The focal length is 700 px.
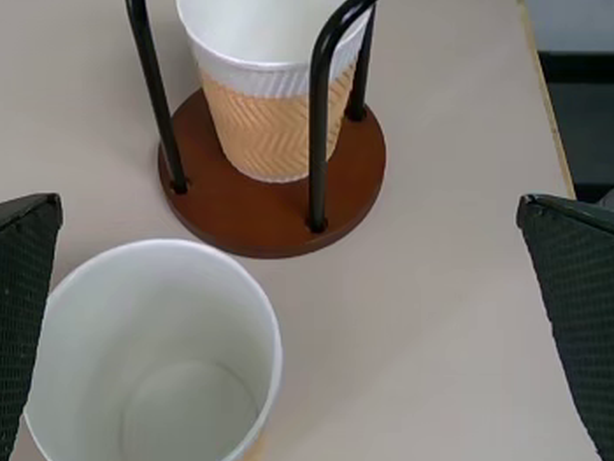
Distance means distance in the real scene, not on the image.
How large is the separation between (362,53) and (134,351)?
14.7 cm

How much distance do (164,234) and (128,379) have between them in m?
0.071

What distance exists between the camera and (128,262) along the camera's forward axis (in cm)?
20.8

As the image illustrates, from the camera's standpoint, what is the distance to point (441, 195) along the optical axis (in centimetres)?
32.0

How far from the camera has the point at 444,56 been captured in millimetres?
360

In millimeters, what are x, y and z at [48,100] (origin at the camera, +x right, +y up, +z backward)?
(-133, 67, -340)

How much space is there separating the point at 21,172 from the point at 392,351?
189 millimetres

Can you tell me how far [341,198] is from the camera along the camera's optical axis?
30.8cm

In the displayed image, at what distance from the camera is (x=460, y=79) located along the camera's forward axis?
35.3 centimetres

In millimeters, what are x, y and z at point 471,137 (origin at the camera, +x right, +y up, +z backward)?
(77, 44, -335)

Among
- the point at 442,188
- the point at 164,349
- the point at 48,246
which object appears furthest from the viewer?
the point at 442,188

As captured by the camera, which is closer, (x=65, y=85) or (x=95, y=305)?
(x=95, y=305)

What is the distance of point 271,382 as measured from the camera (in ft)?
0.632

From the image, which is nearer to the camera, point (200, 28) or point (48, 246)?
point (48, 246)

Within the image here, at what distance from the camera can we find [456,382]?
0.278 metres

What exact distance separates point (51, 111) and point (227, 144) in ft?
0.345

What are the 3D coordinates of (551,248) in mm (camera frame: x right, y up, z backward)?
(34, -2, -101)

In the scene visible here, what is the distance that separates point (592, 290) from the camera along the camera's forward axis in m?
0.091

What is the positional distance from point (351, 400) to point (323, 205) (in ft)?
0.251

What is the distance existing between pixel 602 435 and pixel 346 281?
0.682ft

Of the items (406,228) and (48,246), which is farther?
(406,228)

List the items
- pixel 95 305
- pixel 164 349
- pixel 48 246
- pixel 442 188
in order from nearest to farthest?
1. pixel 48 246
2. pixel 95 305
3. pixel 164 349
4. pixel 442 188

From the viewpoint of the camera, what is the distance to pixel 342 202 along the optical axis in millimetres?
307
